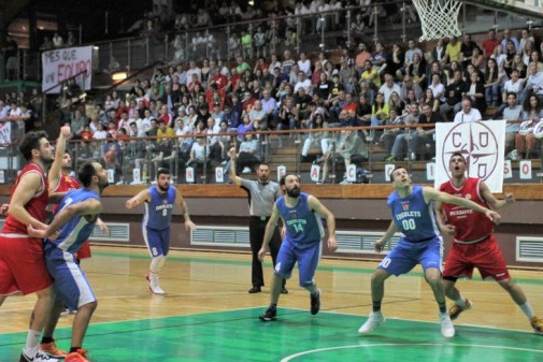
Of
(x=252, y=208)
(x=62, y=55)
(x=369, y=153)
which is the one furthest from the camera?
(x=62, y=55)

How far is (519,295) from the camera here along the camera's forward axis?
11349 millimetres

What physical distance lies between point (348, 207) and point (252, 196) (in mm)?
5943

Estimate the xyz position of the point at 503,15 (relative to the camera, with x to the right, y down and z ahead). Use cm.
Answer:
(623, -444, 2608)

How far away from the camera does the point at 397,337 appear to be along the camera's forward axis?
11.2m

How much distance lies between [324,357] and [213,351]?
1.23 meters

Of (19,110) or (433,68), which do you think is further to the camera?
(19,110)

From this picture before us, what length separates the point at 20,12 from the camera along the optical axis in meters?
43.7

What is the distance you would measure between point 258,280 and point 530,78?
30.3 feet

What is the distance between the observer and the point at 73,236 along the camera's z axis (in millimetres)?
9253

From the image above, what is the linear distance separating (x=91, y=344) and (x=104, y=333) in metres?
0.83

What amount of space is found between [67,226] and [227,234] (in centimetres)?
1580

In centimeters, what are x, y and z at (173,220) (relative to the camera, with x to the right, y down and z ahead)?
(-269, 110, 2664)

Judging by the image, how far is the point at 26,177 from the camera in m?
8.93

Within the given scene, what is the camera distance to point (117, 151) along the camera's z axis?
1055 inches

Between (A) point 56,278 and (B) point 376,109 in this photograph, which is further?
(B) point 376,109

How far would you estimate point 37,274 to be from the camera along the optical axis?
9.04m

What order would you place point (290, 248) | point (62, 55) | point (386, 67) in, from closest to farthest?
point (290, 248) < point (386, 67) < point (62, 55)

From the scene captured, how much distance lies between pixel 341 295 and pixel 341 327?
11.8 ft

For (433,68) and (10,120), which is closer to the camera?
(433,68)

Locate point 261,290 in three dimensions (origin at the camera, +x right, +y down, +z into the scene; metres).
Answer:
(-0.17, 1.89, 16.71)

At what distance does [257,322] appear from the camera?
12612 millimetres

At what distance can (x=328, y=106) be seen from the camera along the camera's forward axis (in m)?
25.6
